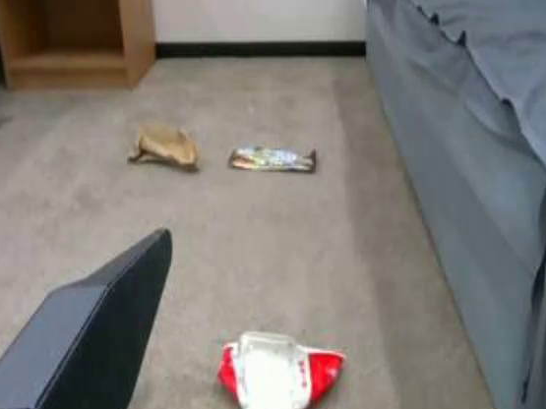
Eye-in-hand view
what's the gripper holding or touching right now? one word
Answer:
Nothing
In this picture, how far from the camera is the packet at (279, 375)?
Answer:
Close to 0.62 m.
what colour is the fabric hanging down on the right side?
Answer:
It's a grey-blue colour.
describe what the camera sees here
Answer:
A carpeted floor with a red and white packet, a colourful wrapper and a crumpled tan item on it, plus a wooden shelf unit at the back, draped grey-blue fabric on the right and a dark gripper part at the lower left.
